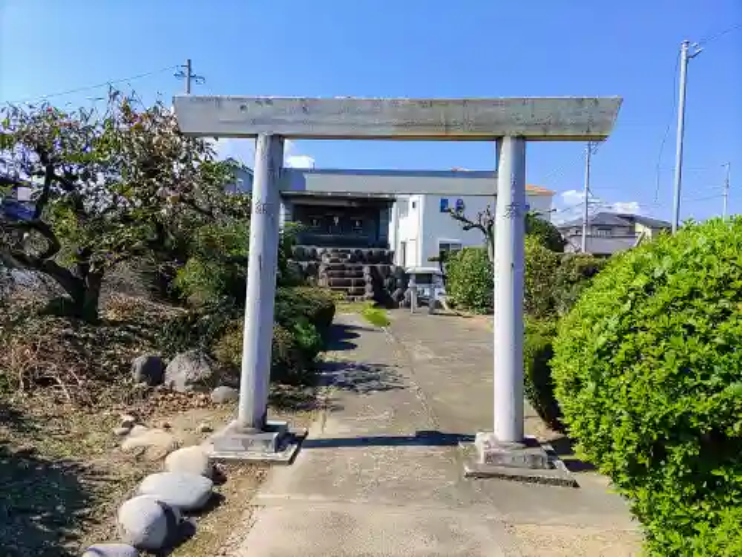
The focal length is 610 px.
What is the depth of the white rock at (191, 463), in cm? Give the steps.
Edges: (164, 459), (212, 467)
Actual span ≈ 39.0 cm
Apparent span = √((212 − 164)² + (467 − 459)²) = 49 px
Depth = focal length × actual span / apparent span = 610 × 39.0 / 49 = 485.5 cm
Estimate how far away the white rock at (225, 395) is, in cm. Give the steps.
Edges: (209, 394), (238, 394)
Actual span ≈ 33.5 cm
Apparent span = 238 − 209 = 29 px
Depth = focal length × actual span / apparent span = 610 × 33.5 / 29 = 704.7 cm
